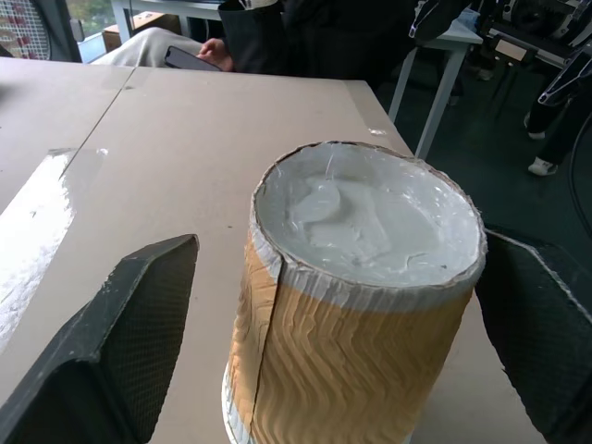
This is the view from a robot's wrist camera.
Find the distance between the spot at pixel x=498, y=269 and the camera.
=> 0.081 m.
Taking depth into account, what's the distance between the spot at pixel x=420, y=340 and the spot at pixel x=180, y=277?
=> 0.055 m.
Is the spot at pixel x=200, y=190 more remote from the camera than the spot at pixel x=460, y=272?
=> Yes.
What's the range from the camera to the spot at pixel x=265, y=186?
=> 0.088 m.
For this image, determine the depth of the spot at pixel x=420, y=340.
=> 0.076 m.
How far are the spot at pixel x=200, y=190 and the spot at pixel x=498, y=269 from each other?
=> 0.302 m.
What's the depth to the spot at pixel x=333, y=340?
=> 0.072 m.
The spot at pixel x=460, y=272 to the spot at pixel x=265, y=186, how far?
=> 0.047 m.
